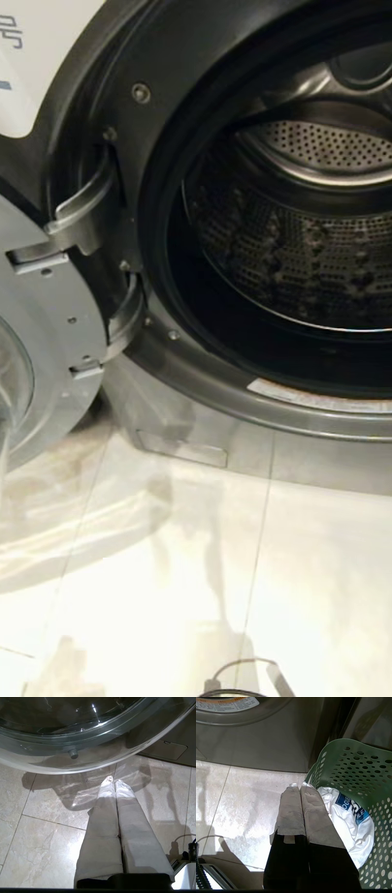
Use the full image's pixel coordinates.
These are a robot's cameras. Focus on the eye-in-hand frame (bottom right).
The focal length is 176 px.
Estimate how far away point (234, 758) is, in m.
0.706
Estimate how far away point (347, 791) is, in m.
0.695
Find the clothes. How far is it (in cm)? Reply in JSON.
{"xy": [353, 819], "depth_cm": 56.4}
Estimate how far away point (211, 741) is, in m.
0.591
